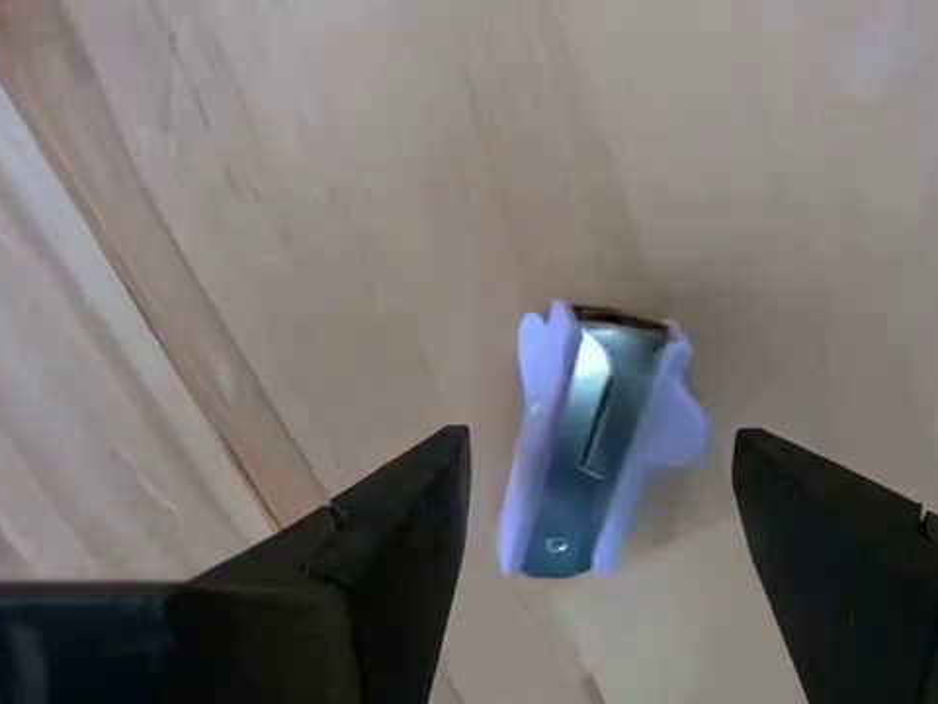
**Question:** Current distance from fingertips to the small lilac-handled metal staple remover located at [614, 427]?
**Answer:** 0.8 centimetres

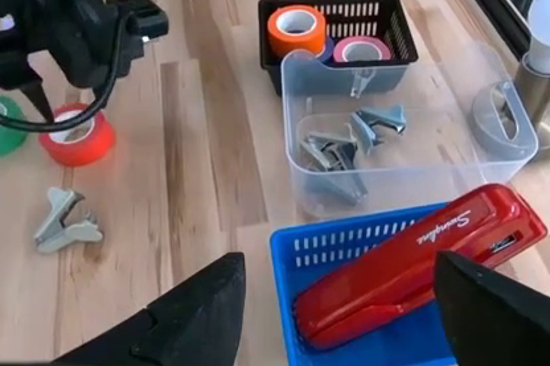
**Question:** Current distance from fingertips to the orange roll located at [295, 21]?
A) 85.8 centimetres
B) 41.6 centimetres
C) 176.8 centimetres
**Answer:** B)

